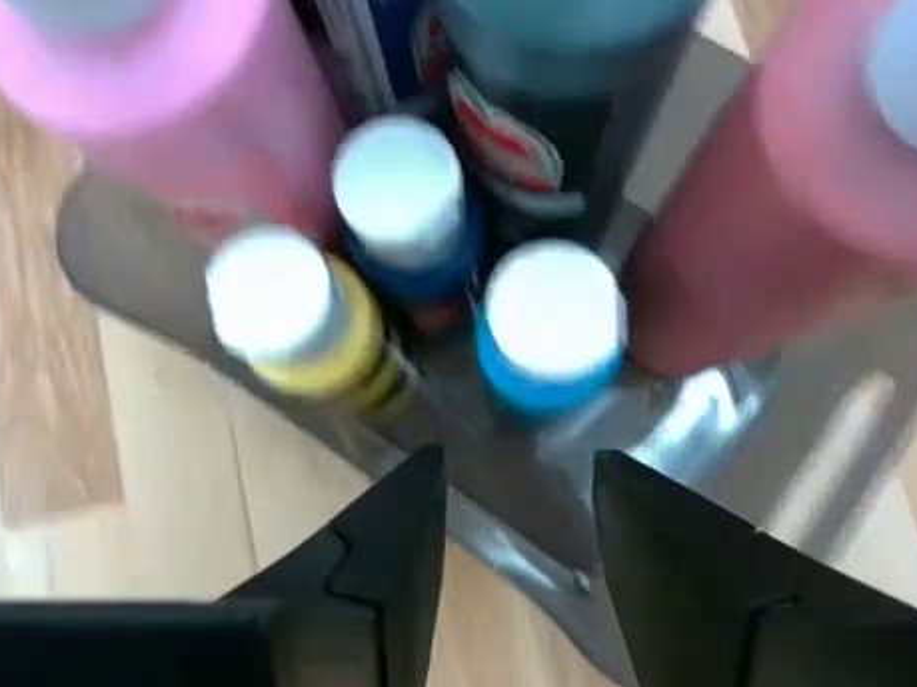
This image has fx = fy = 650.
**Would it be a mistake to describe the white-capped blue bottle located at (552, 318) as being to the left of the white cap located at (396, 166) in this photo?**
Yes

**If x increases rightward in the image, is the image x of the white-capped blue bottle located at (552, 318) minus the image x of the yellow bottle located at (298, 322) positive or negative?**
Positive

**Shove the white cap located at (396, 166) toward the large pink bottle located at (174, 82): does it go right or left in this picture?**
Left

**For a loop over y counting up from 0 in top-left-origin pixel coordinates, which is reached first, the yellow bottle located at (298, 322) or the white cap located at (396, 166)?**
The white cap

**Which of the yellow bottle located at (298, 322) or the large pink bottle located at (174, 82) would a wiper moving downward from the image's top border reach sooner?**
The large pink bottle

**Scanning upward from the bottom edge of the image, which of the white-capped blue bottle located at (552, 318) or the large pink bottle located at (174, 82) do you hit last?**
The large pink bottle

